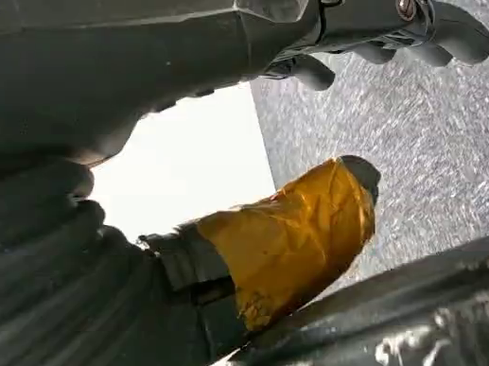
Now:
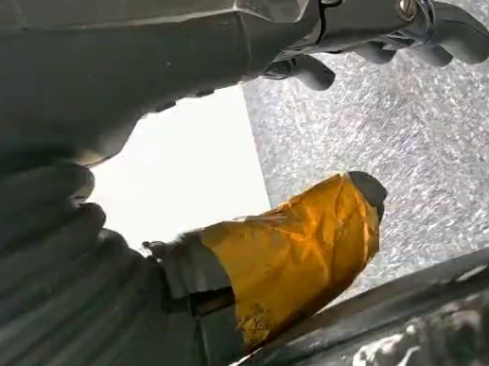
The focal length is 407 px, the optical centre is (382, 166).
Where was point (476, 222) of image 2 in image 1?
[479, 194]
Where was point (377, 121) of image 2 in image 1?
[381, 91]
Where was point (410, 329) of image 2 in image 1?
[439, 321]
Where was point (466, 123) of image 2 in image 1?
[472, 94]
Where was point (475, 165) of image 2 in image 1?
[479, 137]
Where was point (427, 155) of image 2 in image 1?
[431, 126]
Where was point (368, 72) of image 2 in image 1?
hidden
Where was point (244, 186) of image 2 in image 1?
[246, 155]
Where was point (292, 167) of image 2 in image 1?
[294, 136]
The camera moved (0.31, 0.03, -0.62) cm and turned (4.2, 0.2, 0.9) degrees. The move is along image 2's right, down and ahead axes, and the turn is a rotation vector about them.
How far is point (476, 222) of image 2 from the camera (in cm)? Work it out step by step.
Match in image 1: (479, 194)
Lens distortion: small
Without the rotation = (479, 194) rotated by (-4.2, -0.2, -0.9) degrees = (479, 223)
Disparity in x = 479 - 476 = 3 px, too small to triangulate
Depth by eye ≈ 69.8 cm
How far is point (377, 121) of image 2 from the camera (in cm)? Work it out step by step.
Match in image 1: (381, 91)
Lens distortion: small
Without the rotation = (381, 91) rotated by (-4.2, -0.2, -0.9) degrees = (379, 122)
Disparity in x = 379 - 377 = 2 px, too small to triangulate
Depth by eye ≈ 90.7 cm
